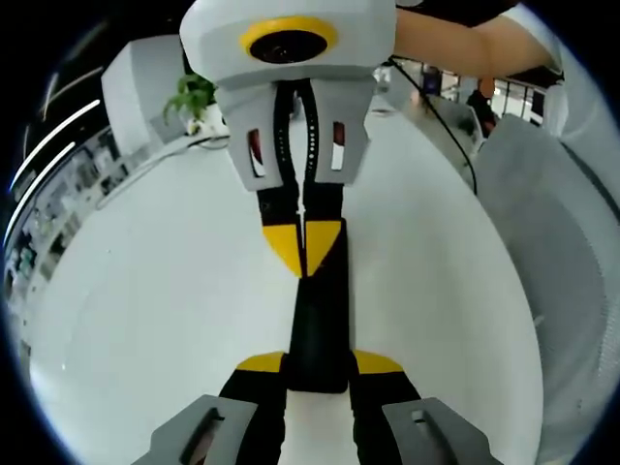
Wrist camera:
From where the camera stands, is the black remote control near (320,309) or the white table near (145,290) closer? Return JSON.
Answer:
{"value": "black remote control"}
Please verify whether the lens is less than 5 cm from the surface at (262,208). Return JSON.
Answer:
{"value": false}
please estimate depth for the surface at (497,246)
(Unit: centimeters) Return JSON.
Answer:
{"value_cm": 17.6}
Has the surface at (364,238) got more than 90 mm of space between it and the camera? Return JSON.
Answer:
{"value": true}
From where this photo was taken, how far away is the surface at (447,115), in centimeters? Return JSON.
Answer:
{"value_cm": 180.6}
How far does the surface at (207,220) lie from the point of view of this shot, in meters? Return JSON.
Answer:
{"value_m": 0.243}
